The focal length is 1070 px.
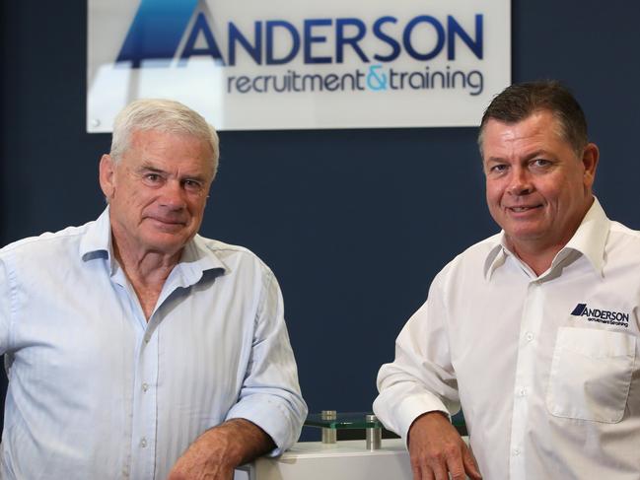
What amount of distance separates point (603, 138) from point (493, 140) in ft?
6.55

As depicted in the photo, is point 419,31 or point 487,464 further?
point 419,31

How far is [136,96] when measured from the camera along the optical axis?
14.0ft

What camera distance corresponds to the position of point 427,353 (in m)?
2.59

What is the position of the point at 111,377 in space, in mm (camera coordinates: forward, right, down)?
(2479, -483, 318)

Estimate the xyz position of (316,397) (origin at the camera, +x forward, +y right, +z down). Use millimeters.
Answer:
(4270, -16, 632)

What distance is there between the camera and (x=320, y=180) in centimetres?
430

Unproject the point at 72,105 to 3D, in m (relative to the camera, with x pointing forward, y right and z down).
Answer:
(4.35, -1.01, -0.55)

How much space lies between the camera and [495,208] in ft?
7.88

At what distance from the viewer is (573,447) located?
2.24 metres

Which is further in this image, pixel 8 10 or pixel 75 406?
pixel 8 10

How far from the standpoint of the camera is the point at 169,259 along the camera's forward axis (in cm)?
263

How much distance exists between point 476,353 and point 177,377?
70 centimetres

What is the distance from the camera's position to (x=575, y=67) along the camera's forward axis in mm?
4285

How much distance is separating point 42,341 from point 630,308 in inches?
52.3

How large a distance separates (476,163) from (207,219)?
110cm

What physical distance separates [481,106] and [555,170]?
1912 mm

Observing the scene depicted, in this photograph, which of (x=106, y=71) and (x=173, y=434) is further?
(x=106, y=71)

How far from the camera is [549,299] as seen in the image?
2350 millimetres

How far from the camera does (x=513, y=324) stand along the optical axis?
2.41 meters

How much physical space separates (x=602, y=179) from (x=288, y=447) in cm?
223
